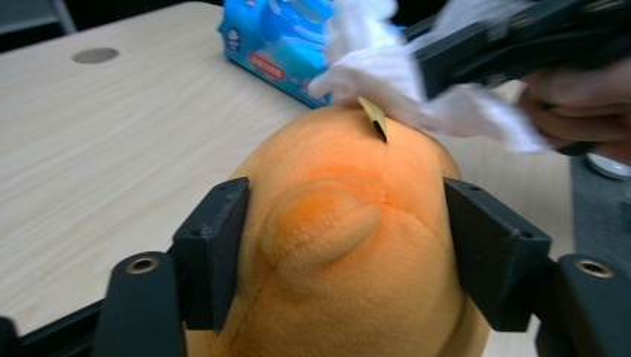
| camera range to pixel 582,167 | 1300 millimeters |
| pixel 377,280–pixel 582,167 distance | 1629 millimeters |
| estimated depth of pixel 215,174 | 248 millimeters |
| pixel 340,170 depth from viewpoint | 99 millimeters |
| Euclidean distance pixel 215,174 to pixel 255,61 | 160 millimeters |
